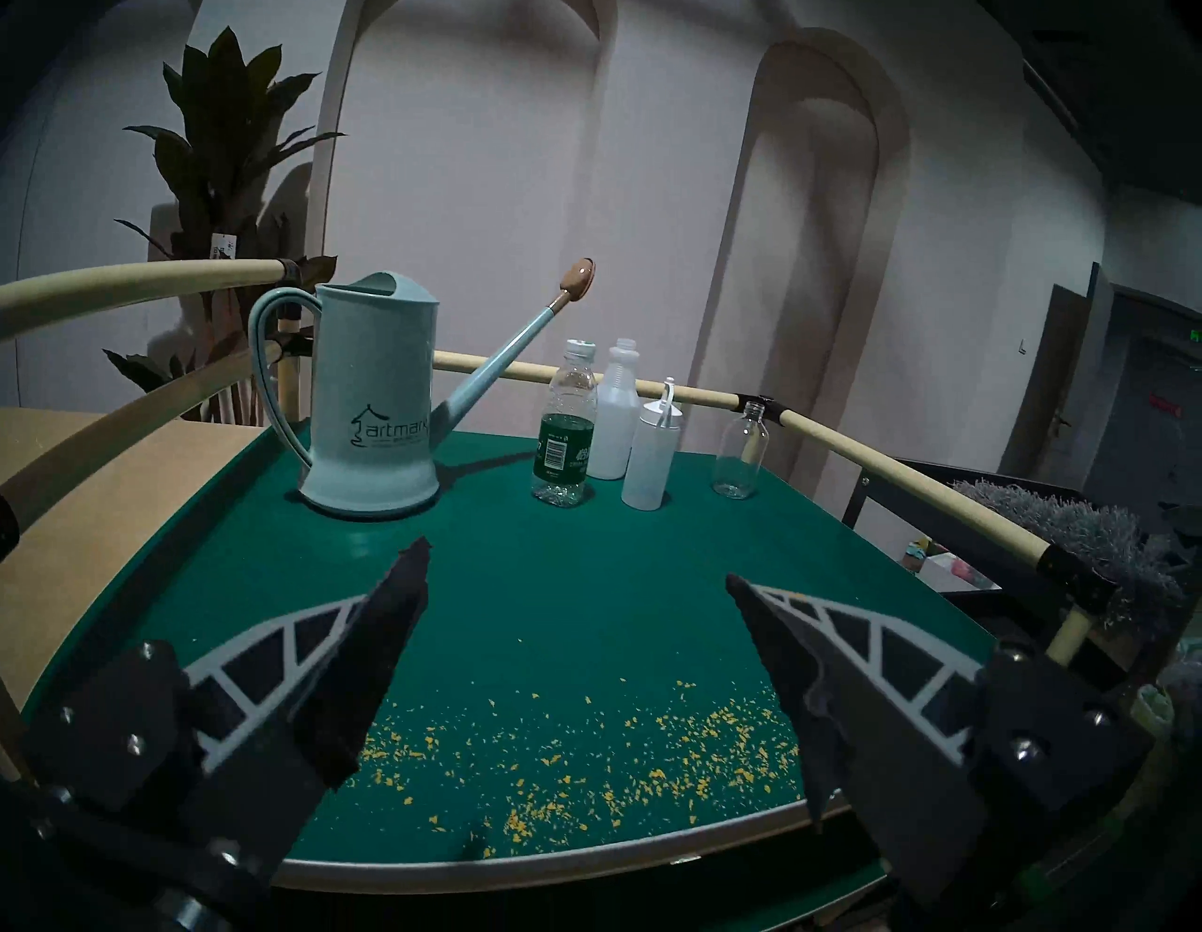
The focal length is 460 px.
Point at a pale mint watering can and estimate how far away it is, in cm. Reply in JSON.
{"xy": [373, 428], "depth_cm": 40.0}
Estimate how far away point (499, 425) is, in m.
1.70
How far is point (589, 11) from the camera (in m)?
1.28
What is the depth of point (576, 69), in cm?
134.9
